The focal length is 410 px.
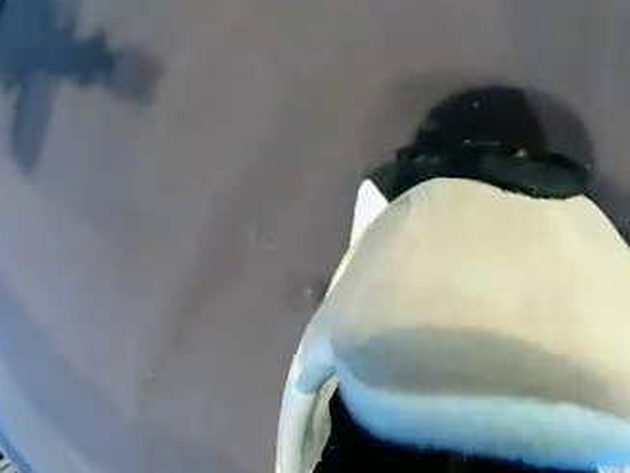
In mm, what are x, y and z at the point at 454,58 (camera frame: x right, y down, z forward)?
(49, -66, 132)

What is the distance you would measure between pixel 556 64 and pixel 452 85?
0.041m

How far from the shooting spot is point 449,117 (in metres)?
0.136

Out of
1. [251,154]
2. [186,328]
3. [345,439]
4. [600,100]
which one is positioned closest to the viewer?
[345,439]

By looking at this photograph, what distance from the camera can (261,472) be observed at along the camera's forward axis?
0.655 feet

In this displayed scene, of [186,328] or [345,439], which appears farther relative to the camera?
[186,328]

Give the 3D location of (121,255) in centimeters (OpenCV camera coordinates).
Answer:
(-10.8, 1.3, 20.4)

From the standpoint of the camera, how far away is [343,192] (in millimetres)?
155

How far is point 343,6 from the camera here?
5.66 inches

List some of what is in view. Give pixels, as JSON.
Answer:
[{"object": "padded tongue", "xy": [489, 322]}]

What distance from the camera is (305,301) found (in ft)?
0.551

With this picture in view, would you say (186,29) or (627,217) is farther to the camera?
(186,29)

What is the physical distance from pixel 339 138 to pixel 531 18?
8.8 cm

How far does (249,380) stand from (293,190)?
0.307 feet

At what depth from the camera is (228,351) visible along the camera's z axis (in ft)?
0.615

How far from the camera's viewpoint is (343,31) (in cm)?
14.5

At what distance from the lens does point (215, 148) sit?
17.2 centimetres

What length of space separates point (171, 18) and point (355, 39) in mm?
101
